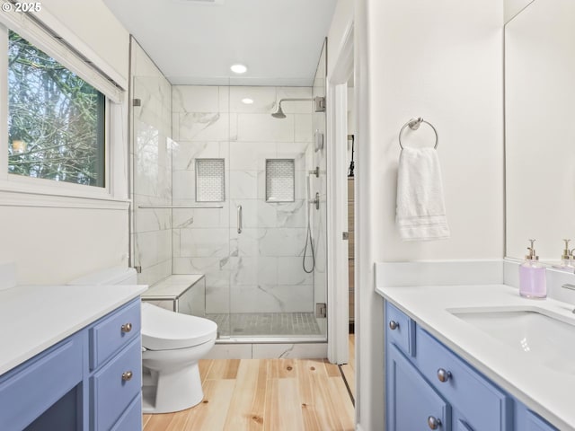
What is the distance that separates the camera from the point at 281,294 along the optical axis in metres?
2.86

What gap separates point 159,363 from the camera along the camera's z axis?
1.80 meters

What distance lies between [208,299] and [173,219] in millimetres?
786

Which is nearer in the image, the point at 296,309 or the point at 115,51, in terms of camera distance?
the point at 115,51

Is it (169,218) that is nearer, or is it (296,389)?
(296,389)

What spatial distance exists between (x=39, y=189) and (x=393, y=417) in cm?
182

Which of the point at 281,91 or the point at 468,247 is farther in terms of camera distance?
the point at 281,91

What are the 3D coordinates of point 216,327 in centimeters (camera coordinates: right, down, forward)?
(-44, 68, 199)

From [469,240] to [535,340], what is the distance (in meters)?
0.51

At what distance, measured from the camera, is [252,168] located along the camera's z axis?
9.56 feet

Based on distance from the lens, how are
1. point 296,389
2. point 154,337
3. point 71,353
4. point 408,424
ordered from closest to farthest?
point 71,353 → point 408,424 → point 154,337 → point 296,389

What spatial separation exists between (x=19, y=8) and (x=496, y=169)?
220 centimetres

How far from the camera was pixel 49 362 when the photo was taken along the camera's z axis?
2.56 ft

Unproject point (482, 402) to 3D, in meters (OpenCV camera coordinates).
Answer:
(0.42, 0.40, 0.70)

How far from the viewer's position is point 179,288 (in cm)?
268

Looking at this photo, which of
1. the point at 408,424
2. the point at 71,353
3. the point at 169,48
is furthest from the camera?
the point at 169,48

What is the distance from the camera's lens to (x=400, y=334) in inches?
46.4

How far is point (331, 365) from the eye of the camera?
2404mm

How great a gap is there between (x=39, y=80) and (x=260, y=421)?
83.1 inches

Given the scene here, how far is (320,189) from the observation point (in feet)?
8.82

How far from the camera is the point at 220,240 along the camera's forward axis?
116 inches

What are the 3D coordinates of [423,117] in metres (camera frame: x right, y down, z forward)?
(0.60, -0.43, 1.44)

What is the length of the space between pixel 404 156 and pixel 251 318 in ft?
6.50
